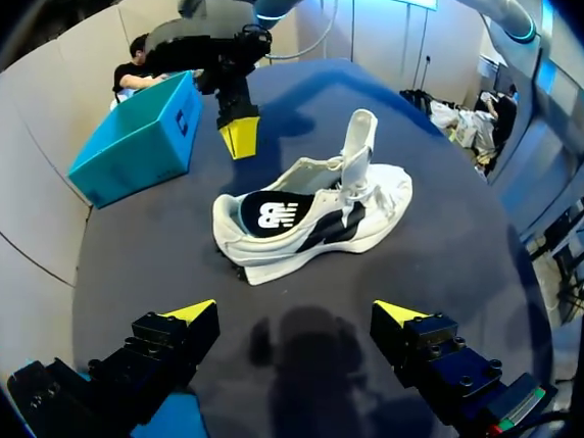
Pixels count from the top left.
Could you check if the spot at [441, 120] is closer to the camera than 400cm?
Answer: Yes.
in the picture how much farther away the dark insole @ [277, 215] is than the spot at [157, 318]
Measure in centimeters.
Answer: 17.4cm.
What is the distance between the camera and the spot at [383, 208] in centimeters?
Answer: 26.1cm.
